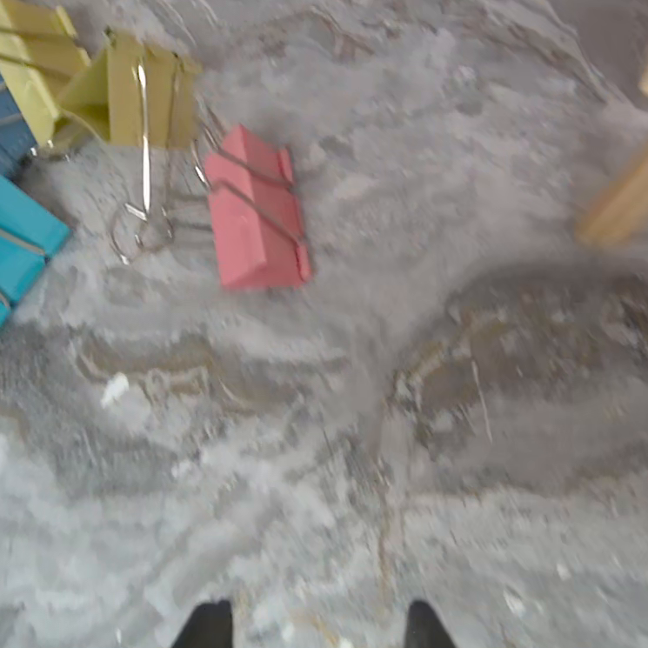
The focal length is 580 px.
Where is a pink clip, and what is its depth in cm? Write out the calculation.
Position in the image: (250, 170)
Edge pixels: (210, 215), (297, 200)
Size in the image = sqrt((297 - 210)**2 + (215 - 200)**2) = 88 px
Physical size ~ 3.4 cm
Distance = focal length * physical size / size in the image = 580 * 3.4 / 88 = 22.4 cm
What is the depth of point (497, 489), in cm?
20.6
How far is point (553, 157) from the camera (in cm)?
23.2
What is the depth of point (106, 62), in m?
0.199
